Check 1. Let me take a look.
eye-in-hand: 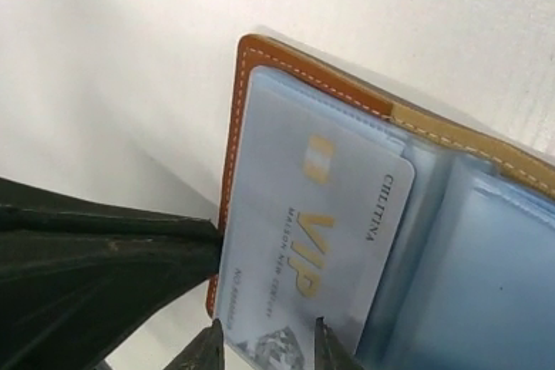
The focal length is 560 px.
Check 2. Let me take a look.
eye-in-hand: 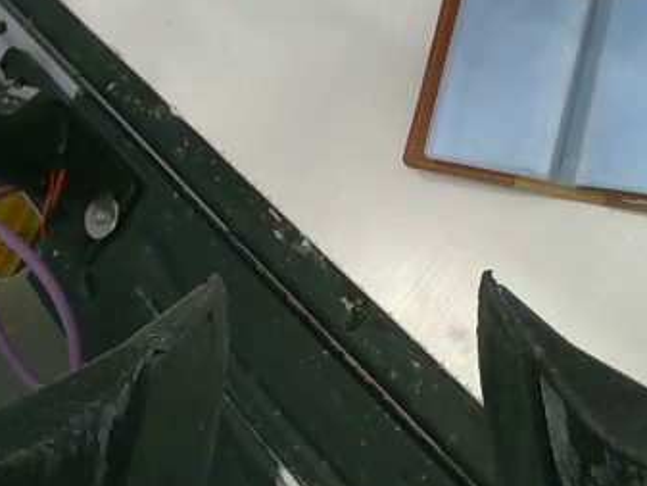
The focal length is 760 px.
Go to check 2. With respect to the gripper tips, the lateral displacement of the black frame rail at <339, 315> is 0.6 inches left.
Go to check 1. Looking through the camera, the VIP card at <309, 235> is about 6.0 inches away.
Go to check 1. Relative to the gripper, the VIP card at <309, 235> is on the right.
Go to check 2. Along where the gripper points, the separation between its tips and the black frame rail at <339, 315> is 5.1 inches.
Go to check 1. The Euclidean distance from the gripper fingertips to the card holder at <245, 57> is 3.2 inches.
